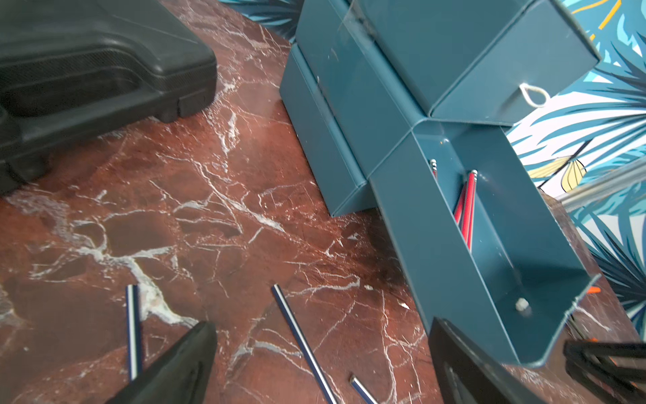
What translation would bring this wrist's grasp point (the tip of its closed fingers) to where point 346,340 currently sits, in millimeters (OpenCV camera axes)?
(22, 74, 121)

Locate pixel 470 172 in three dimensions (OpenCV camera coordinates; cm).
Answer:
(19.3, -3.4, 29.4)

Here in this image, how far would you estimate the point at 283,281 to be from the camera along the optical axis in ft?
0.713

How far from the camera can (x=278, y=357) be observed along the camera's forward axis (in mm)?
186

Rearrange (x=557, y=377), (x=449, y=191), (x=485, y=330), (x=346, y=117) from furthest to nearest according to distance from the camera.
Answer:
(x=557, y=377) → (x=449, y=191) → (x=346, y=117) → (x=485, y=330)

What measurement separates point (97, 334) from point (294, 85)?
0.281 meters

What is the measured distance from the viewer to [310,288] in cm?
22.5

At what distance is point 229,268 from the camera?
0.202 m

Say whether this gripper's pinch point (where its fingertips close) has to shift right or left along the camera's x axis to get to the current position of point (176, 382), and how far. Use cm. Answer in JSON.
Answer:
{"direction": "left", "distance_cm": 4.6}

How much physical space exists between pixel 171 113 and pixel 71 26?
8.1cm

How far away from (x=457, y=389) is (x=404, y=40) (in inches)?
7.47

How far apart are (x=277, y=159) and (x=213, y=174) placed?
7.8cm

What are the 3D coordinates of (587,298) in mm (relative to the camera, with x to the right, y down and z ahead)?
(544, 187, 464)

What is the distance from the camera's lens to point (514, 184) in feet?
0.867

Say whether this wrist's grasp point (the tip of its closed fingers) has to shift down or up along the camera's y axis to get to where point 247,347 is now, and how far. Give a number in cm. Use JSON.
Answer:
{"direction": "down", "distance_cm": 5.9}

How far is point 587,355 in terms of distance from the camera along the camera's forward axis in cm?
21.7

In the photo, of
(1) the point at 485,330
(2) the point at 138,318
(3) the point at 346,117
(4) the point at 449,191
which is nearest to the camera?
(1) the point at 485,330

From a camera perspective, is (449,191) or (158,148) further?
(449,191)

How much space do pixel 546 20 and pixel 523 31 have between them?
0.043 feet

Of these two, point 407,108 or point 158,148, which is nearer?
point 407,108

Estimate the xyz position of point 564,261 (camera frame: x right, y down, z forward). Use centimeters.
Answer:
(25.2, 5.9, 23.6)

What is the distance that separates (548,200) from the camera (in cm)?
64.6

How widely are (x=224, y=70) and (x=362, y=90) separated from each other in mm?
230

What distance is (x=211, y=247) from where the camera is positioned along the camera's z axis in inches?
8.04

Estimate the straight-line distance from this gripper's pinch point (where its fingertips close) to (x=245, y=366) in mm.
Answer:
121

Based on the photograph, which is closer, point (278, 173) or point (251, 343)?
point (251, 343)

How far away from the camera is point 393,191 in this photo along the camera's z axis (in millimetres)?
188
